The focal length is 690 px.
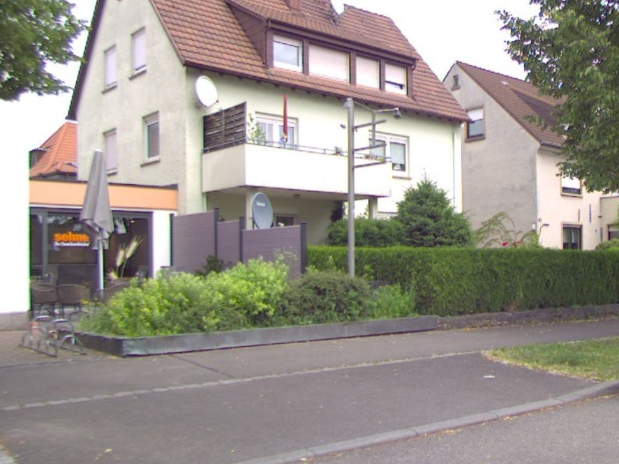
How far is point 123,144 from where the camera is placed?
79.4 feet

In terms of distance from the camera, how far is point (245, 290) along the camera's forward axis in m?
10.8

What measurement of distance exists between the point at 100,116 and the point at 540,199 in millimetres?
18741

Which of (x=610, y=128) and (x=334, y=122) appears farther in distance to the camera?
(x=334, y=122)

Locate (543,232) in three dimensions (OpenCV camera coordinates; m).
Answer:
(10.94, 0.00, 31.18)

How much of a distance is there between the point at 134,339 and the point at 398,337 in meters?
3.95

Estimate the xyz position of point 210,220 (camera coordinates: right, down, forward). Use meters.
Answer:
(-2.52, -0.29, 18.88)

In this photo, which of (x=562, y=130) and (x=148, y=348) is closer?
(x=148, y=348)

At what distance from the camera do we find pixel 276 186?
779 inches

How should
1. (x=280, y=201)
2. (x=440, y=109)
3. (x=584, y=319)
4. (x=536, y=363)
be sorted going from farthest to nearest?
(x=440, y=109) → (x=280, y=201) → (x=584, y=319) → (x=536, y=363)

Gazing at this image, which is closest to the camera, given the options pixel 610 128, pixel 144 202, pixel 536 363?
pixel 536 363

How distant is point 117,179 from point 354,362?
1771 centimetres

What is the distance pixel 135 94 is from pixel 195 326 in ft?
48.9

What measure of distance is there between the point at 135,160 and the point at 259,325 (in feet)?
46.0

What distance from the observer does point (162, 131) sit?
71.4 feet

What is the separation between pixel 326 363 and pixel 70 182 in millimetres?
12736

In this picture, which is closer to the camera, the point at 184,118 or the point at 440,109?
the point at 184,118

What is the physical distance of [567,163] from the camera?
11885 millimetres

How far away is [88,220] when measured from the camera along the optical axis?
1652 cm

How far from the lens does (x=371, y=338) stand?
10.7 m

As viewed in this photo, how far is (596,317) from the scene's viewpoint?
14325 millimetres

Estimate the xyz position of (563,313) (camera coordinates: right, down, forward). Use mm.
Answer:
(5344, 1652, 13939)

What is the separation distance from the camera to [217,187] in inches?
784
